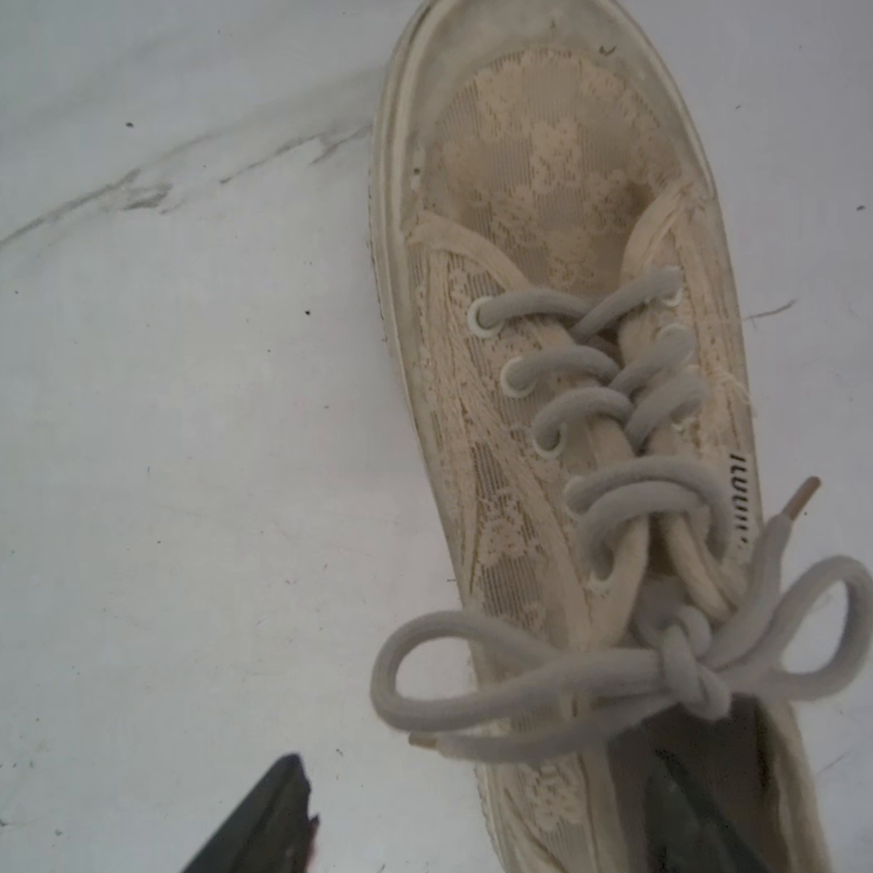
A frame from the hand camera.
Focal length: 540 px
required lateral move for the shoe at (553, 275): right
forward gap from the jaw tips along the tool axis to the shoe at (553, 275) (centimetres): 8.3
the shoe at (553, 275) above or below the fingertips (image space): above
